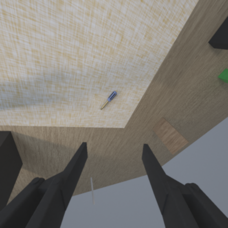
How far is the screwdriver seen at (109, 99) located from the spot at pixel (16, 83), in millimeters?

The distance is about 270mm.

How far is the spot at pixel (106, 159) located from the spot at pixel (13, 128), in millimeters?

The distance is about 1819mm.

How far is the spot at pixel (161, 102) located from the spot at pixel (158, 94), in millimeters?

The distance is about 225mm.

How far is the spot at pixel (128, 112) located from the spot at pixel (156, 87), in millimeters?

The distance is about 1048mm.

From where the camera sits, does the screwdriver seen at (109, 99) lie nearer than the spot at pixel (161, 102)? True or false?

True

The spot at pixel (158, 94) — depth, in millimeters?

1387mm, roughly.

